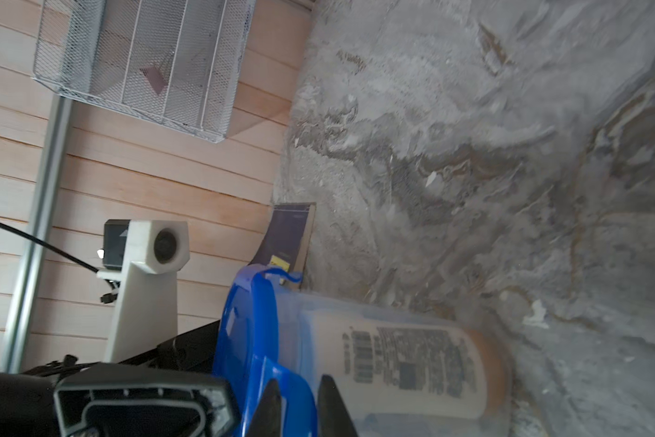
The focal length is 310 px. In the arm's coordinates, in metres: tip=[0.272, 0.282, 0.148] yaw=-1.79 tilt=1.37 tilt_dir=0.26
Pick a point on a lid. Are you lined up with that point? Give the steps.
Lid: pixel (299, 421)
Going straight down, the gripper lands at: (573, 412)
Error right in the picture ≈ -0.007 m
Error up in the picture ≈ -0.007 m
Picture right, in the arm's axes = (cos(yaw), sin(yaw)) = (cos(-1.79), sin(-1.79)) = (-0.217, -0.976)
Picture up, in the arm's axes = (-sin(yaw), cos(yaw)) = (0.976, -0.217)
Move = error right × picture right + error up × picture up = -0.007 × (-0.217, -0.976) + (-0.007) × (0.976, -0.217) = (-0.005, 0.008) m
New position = tip + move = (0.272, 0.282) + (-0.005, 0.008) = (0.267, 0.290) m
Length of the move = √((-0.005)² + 0.008²) = 0.009 m
Lined up (within 0.02 m)? 0.009 < 0.02, so yes
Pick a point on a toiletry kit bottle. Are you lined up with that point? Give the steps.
Toiletry kit bottle: pixel (405, 362)
Going straight down, the gripper lands at: (573, 412)
Error right in the picture ≈ -0.018 m
Error up in the picture ≈ 0.016 m
Picture right, in the arm's axes = (cos(yaw), sin(yaw)) = (cos(-1.79), sin(-1.79)) = (-0.217, -0.976)
Picture up, in the arm's axes = (-sin(yaw), cos(yaw)) = (0.976, -0.217)
Move = error right × picture right + error up × picture up = -0.018 × (-0.217, -0.976) + 0.016 × (0.976, -0.217) = (0.020, 0.014) m
New position = tip + move = (0.272, 0.282) + (0.020, 0.014) = (0.292, 0.296) m
Length of the move = √(0.020² + 0.014²) = 0.024 m
Lined up (within 0.02 m)? 0.024 ≥ 0.02, so no
